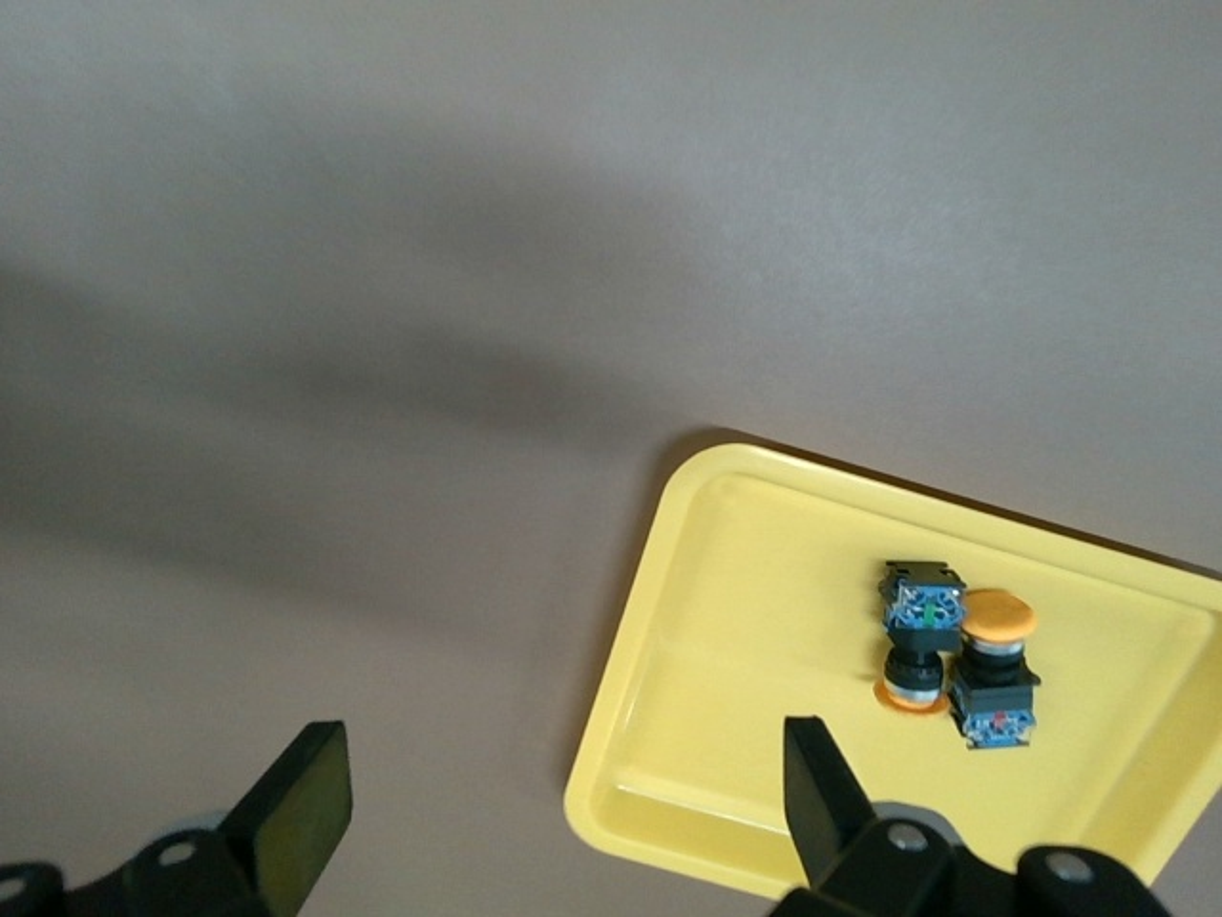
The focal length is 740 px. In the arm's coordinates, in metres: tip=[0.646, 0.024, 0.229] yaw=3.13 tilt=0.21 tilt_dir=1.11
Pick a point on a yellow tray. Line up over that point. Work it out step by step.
Yellow tray: pixel (753, 616)
Going straight down, the gripper lands at: (631, 444)
Error right in the picture ≈ 0.067 m
Error up in the picture ≈ -0.098 m
Picture right, in the arm's axes = (cos(yaw), sin(yaw)) = (cos(3.13), sin(3.13)) = (-1.000, 0.012)
Picture up, in the arm's axes = (-sin(yaw), cos(yaw)) = (-0.012, -1.000)
Move = error right · picture right + error up · picture up = 0.067 · (-1.000, 0.012) + (-0.098) · (-0.012, -1.000) = (-0.066, 0.099) m
New position = tip + move = (0.646, 0.024) + (-0.066, 0.099) = (0.580, 0.123) m
Length of the move = √((-0.066)² + 0.099²) = 0.119 m
Lined up to begin with (within 0.02 m)? 0.119 ≥ 0.02, so no
